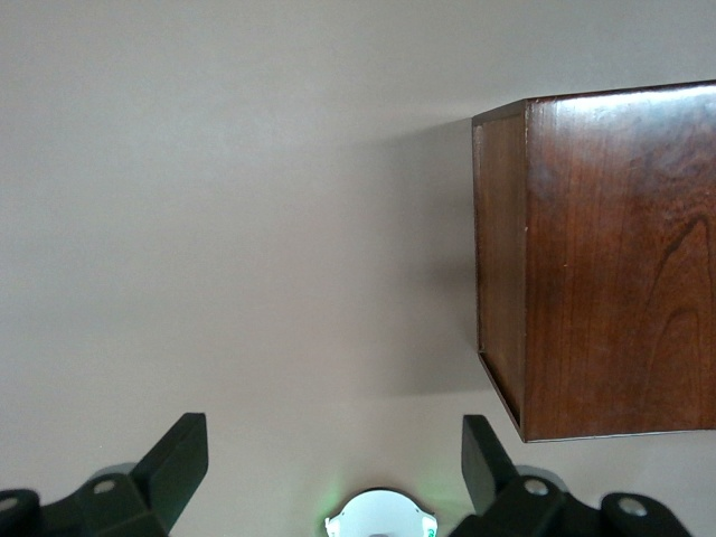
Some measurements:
Prompt: If I'm looking through this camera, how far away is the box @ (x=609, y=270) in inches? Write numbers in words.
Response: sixteen inches

Prompt: Kindly provide the distance between the spot at (x=674, y=293) and the box @ (x=609, y=270). In inches, please. Write numbers in words.
Response: three inches

Prompt: Estimate depth: the spot at (x=674, y=293). In inches, please. Write numbers in words.
Response: sixteen inches

Prompt: Identify whichever of the spot at (x=17, y=152) and the spot at (x=584, y=281) lies farther from the camera.
Response: the spot at (x=17, y=152)

Prompt: What's the straight distance from the spot at (x=499, y=119) over to the spot at (x=604, y=84) in inches? Write numbers in words.
Response: eight inches

